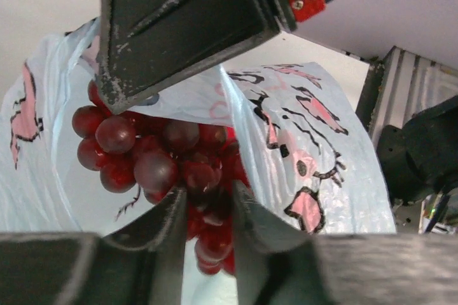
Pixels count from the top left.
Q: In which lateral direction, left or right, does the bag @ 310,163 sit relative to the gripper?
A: Right.
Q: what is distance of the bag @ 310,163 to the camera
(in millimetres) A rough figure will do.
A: 140 mm.
